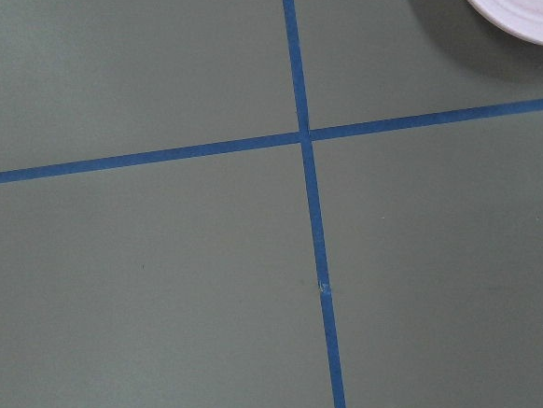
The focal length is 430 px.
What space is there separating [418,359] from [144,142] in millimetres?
311

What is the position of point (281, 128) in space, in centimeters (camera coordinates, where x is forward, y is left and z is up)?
(38.6, -0.9, 6.7)

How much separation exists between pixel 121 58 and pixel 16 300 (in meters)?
0.24

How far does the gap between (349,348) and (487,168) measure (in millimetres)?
198

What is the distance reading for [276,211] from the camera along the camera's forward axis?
1.267 ft

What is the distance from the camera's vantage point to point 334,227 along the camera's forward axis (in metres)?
0.38

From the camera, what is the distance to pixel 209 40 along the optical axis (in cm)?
39.2

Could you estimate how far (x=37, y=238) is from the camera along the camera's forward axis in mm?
401

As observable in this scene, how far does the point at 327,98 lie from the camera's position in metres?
0.38

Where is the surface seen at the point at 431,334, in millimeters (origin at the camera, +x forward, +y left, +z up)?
(375, -140, -115)

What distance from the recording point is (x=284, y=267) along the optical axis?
38.5 centimetres

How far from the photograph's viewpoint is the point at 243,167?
0.39m

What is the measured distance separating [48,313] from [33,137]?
0.16 m

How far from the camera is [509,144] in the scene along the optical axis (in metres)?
0.37

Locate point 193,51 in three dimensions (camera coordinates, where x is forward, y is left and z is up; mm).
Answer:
(392, 69, 136)

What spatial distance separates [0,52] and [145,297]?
261mm

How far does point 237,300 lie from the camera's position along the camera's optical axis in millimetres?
388

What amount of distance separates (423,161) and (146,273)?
0.27m
